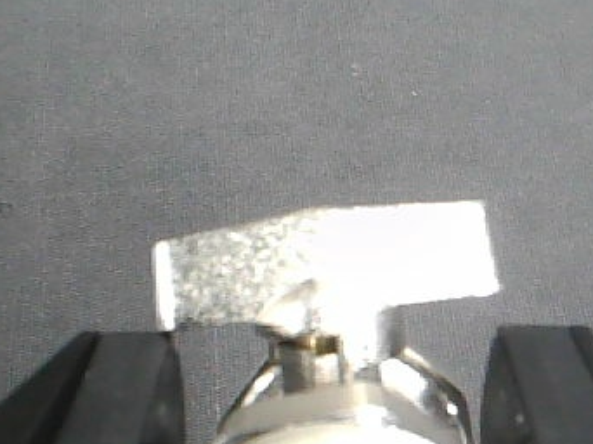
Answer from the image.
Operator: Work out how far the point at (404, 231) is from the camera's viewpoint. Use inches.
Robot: 4.4
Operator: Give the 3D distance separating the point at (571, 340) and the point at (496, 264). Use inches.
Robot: 13.6
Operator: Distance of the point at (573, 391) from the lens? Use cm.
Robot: 9.7
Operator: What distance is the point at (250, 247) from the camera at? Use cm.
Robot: 10.9
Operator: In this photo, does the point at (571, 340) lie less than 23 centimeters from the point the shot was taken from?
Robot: yes
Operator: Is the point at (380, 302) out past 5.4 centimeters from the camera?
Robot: yes
